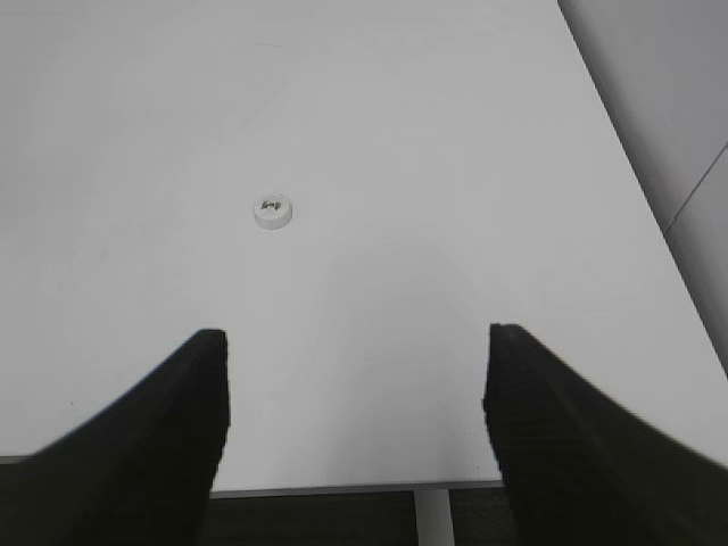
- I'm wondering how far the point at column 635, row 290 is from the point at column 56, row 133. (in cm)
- 50.7 centimeters
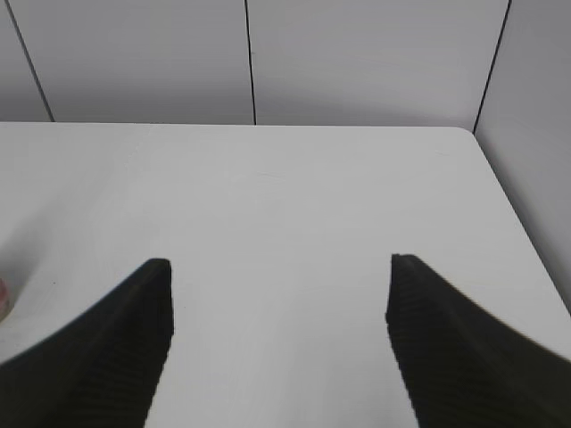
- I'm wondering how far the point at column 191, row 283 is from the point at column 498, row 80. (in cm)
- 54.5 centimeters
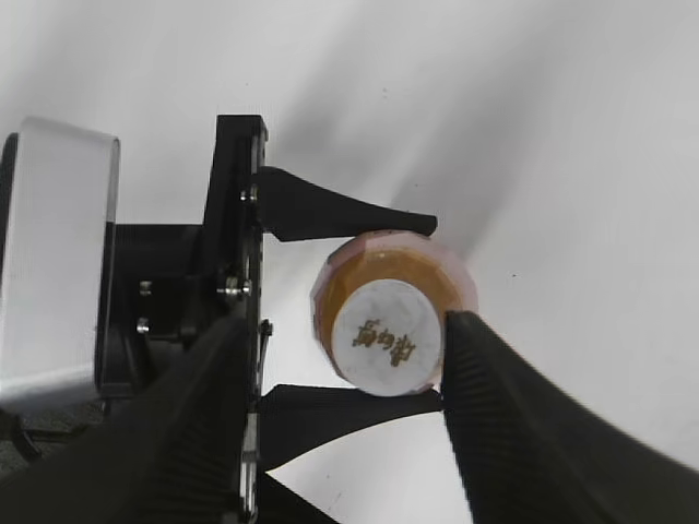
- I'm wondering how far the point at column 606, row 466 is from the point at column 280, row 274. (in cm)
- 31.7 centimeters
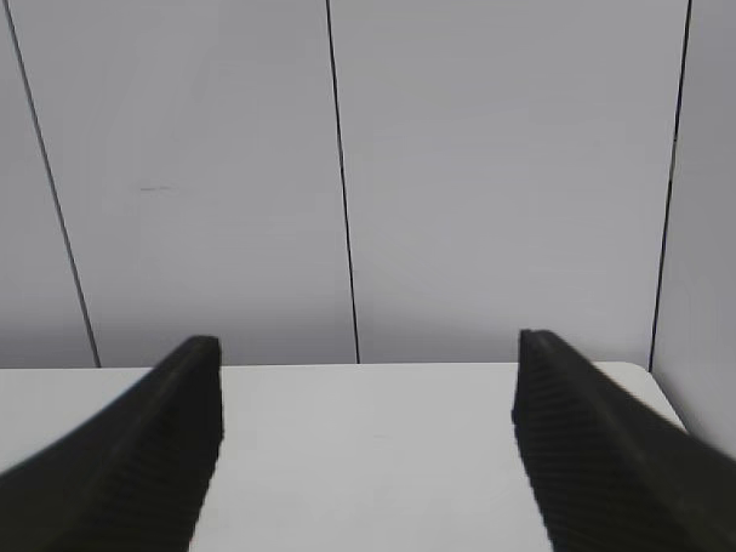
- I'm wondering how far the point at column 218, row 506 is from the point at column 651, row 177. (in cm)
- 58.9 centimeters
